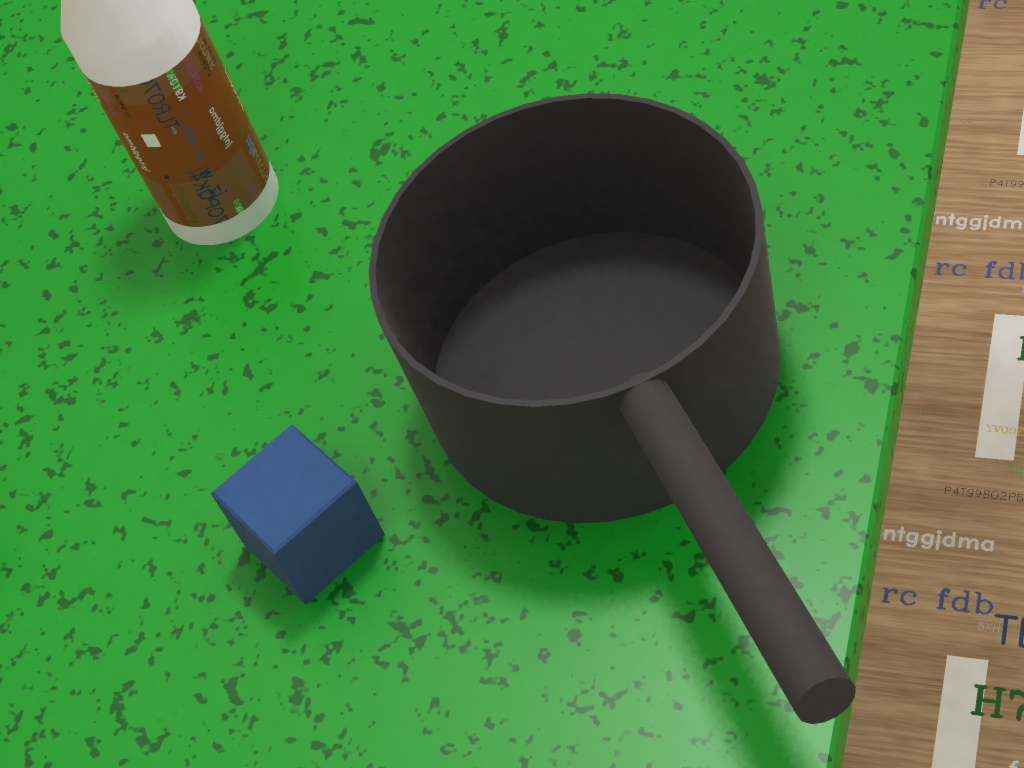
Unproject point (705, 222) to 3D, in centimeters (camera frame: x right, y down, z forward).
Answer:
(9.0, -7.5, 87.1)

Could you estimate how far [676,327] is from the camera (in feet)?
2.846

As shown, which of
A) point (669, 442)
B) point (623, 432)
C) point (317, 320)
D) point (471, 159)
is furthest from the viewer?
point (317, 320)

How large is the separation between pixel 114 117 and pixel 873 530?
408 millimetres

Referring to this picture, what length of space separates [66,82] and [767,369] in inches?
18.65

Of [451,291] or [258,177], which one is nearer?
[451,291]

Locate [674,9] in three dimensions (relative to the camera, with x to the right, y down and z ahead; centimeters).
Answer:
(8.6, -19.9, 99.5)

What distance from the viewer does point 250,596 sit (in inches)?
32.98

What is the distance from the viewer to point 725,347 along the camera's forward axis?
0.762 m

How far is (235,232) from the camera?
964mm

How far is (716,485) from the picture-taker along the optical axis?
693mm

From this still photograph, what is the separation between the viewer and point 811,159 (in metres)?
0.914

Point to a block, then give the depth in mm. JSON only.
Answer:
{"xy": [299, 513], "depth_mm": 800}

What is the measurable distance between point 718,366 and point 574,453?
0.227 feet

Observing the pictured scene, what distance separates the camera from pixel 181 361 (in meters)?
0.927

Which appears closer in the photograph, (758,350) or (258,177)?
(758,350)

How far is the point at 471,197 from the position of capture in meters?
0.867

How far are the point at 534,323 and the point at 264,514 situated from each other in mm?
167
